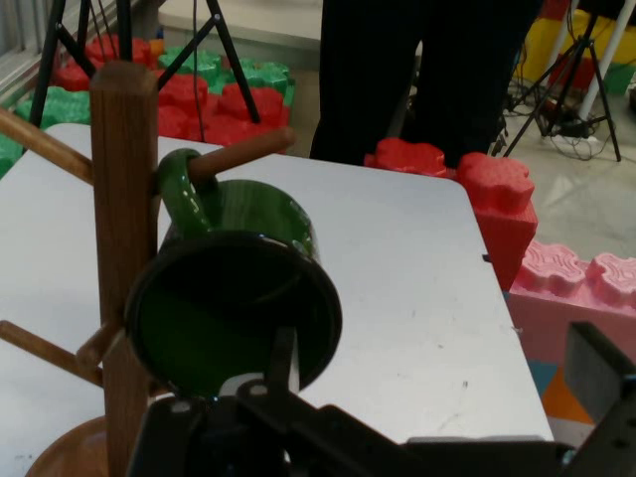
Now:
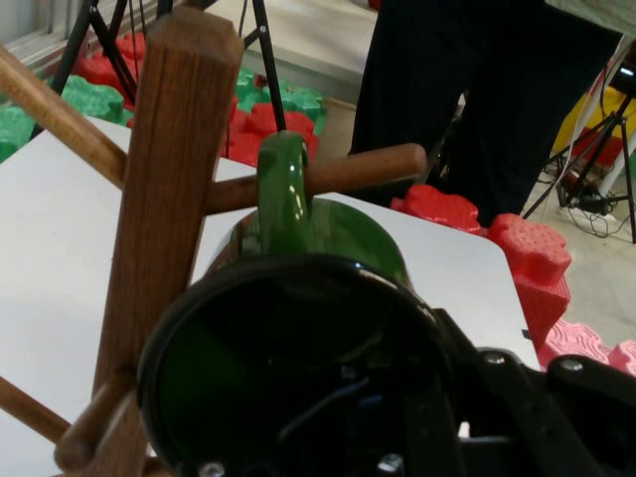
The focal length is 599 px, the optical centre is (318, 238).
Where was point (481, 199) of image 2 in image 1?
[447, 143]
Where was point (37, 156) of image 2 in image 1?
[31, 167]
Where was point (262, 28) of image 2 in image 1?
[217, 16]
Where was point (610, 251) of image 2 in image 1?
[595, 173]
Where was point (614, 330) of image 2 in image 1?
[604, 247]
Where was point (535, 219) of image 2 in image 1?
[517, 152]
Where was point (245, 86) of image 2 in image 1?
[214, 70]
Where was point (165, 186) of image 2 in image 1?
[120, 180]
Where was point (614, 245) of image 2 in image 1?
[599, 166]
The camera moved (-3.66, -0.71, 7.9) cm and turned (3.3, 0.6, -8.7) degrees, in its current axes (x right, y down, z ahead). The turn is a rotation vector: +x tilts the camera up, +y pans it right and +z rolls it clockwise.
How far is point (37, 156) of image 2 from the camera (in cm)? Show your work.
Same point in image 1: (31, 167)
Lens distortion: small
With the camera's turn undone = (31, 167) rotated by (-3.3, -0.6, 8.7) degrees = (37, 159)
Disparity in y = 159 - 156 = 3 px, too small to triangulate
Depth ≈ 67.6 cm
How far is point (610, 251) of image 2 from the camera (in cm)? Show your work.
Same point in image 1: (595, 173)
Lens distortion: small
With the camera's turn undone = (595, 173) rotated by (-3.3, -0.6, 8.7) degrees = (591, 250)
Disparity in x = 591 - 610 = -19 px
Pixels from centre = 591 - 318 = 273 px
Depth = (focal length * move right - pixels from centre * move ahead) / disparity = (599 * (-3.66) - 273 * 7.9) / (-19) = (-2192.34 - 2156.7) / (-19) = -4349.04 / (-19) = 228.9 cm
